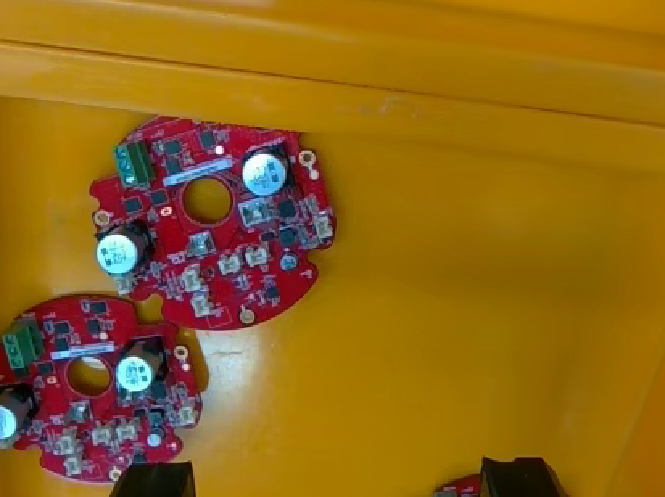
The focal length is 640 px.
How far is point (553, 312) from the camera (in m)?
0.279
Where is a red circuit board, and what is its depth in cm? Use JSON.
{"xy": [68, 431], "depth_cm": 27.8}
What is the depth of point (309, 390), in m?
0.289
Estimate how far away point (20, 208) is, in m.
0.254
